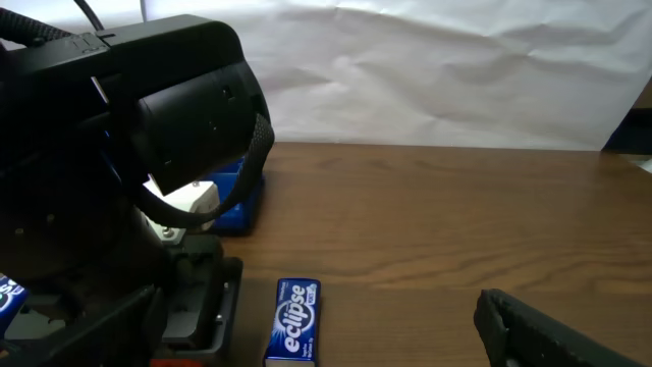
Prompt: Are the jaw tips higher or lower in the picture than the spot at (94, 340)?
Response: higher

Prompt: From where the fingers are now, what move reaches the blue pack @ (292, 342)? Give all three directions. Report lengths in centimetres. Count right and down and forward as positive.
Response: [-2, 14, 8]

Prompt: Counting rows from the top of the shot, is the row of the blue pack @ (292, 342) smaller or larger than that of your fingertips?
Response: larger

